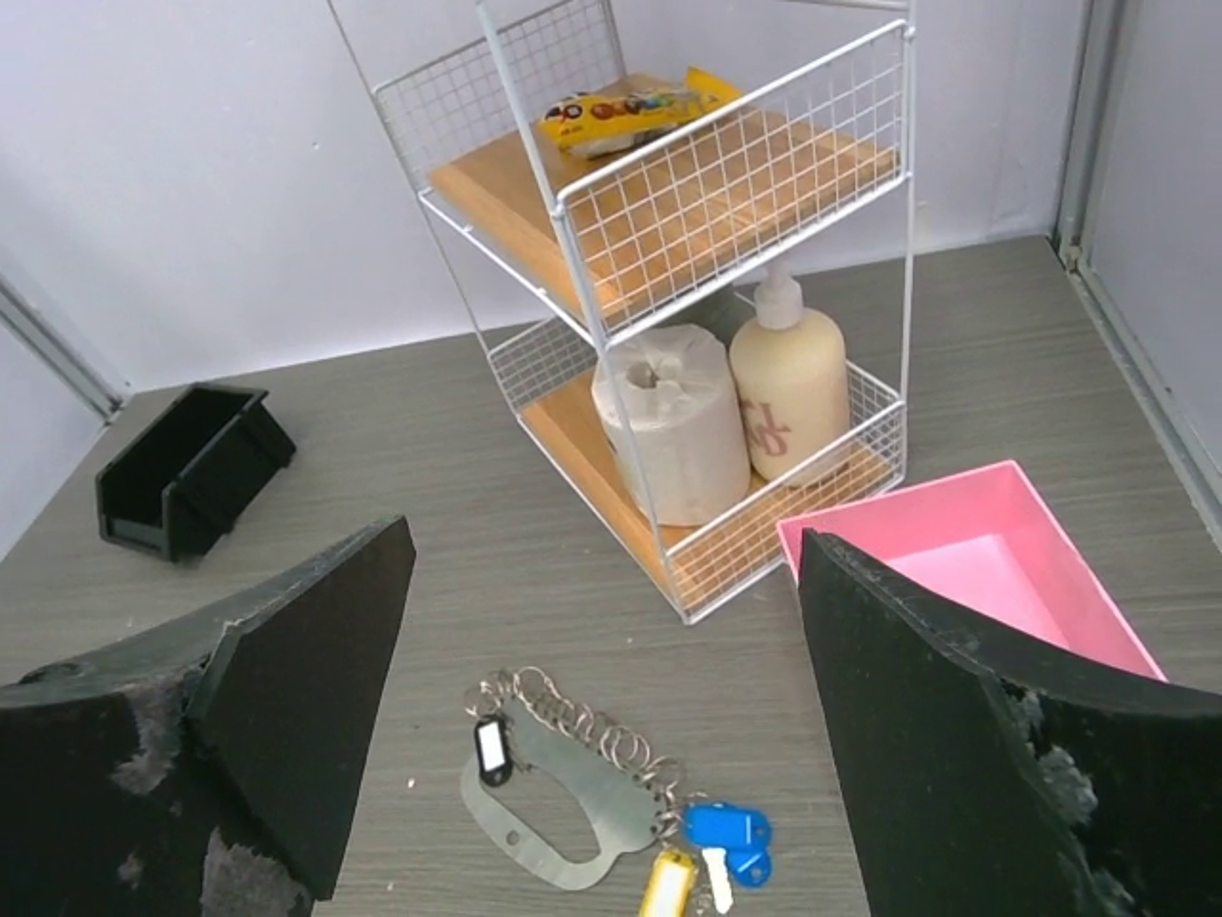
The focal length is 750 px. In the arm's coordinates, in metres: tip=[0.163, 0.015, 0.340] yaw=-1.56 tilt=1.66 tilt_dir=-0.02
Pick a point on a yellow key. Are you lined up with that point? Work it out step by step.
Yellow key: at (673, 877)
Spot straight below the gripper: below the image
Offset right in the image ≈ -0.063 m
Offset up in the image ≈ 0.035 m
Image right, in the arm's axes = (cos(yaw), sin(yaw)) = (cos(-1.56), sin(-1.56)) = (0.011, -1.000)
Image up, in the arm's axes = (-sin(yaw), cos(yaw)) = (1.000, 0.011)
Move = offset right · image right + offset up · image up = -0.063 · (0.011, -1.000) + 0.035 · (1.000, 0.011) = (0.034, 0.063) m
Goal = tip + move = (0.163, 0.015) + (0.034, 0.063) = (0.197, 0.078) m
Length of the move = √(0.034² + 0.063²) = 0.072 m
Lined up (within 0.02 m)? 0.072 ≥ 0.02, so no
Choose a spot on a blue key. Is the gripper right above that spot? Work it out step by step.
Blue key: at (711, 826)
Spot straight below the gripper: below the image
Offset right in the image ≈ -0.039 m
Offset up in the image ≈ 0.059 m
Image right, in the arm's axes = (cos(yaw), sin(yaw)) = (cos(-1.56), sin(-1.56)) = (0.011, -1.000)
Image up, in the arm's axes = (-sin(yaw), cos(yaw)) = (1.000, 0.011)
Move = offset right · image right + offset up · image up = -0.039 · (0.011, -1.000) + 0.059 · (1.000, 0.011) = (0.059, 0.040) m
Goal = tip + move = (0.163, 0.015) + (0.059, 0.040) = (0.222, 0.055) m
Length of the move = √(0.059² + 0.040²) = 0.071 m
Lined up (within 0.02 m)? 0.071 ≥ 0.02, so no
